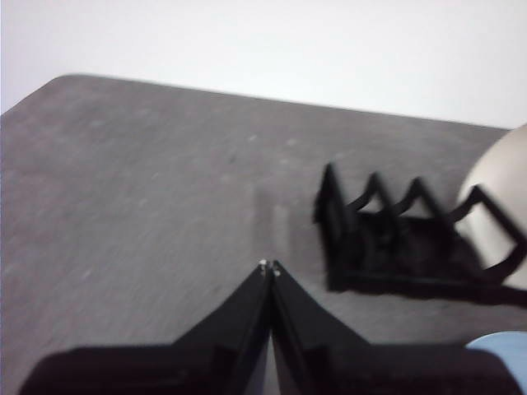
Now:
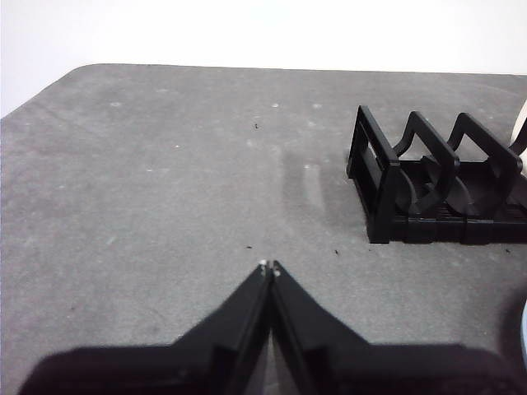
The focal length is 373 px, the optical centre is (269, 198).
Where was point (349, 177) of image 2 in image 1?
[315, 221]
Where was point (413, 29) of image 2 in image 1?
[386, 75]
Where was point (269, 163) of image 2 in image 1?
[242, 201]
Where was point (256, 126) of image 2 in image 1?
[232, 159]
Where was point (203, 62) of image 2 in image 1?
[186, 83]
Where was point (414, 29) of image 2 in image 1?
[387, 75]
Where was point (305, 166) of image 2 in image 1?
[275, 207]
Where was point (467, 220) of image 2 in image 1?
[412, 278]
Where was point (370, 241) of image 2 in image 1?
[328, 289]
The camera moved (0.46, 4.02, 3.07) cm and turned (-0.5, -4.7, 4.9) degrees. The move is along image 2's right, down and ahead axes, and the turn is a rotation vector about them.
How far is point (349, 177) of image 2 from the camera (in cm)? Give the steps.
Same point in image 1: (315, 221)
Lens distortion: small
With the camera's turn undone = (315, 221) rotated by (0.5, 4.7, -4.9) degrees = (348, 213)
Shift in y = 213 - 177 = 36 px
Pixels from centre = 213 - 198 = 15 px
Depth = (focal length * move down - pixels from centre * move ahead) / shift = (373 * 4.02 - 15 * 3.07) / 36 = (1499.46 - 46.05) / 36 = 1453.41 / 36 = 40.4 cm
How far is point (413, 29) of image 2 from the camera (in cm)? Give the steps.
Same point in image 1: (386, 75)
Lens distortion: small
With the camera's turn undone = (386, 75) rotated by (0.5, 4.7, -4.9) degrees = (409, 57)
Shift in y = 57 - 29 = 28 px
Pixels from centre = 57 - 198 = -141 px
Depth = (focal length * move down - pixels from centre * move ahead) / shift = (373 * 4.02 - (-141) * 3.07) / 28 = (1499.46 - (-432.87)) / 28 = 1932.33 / 28 = 69.0 cm
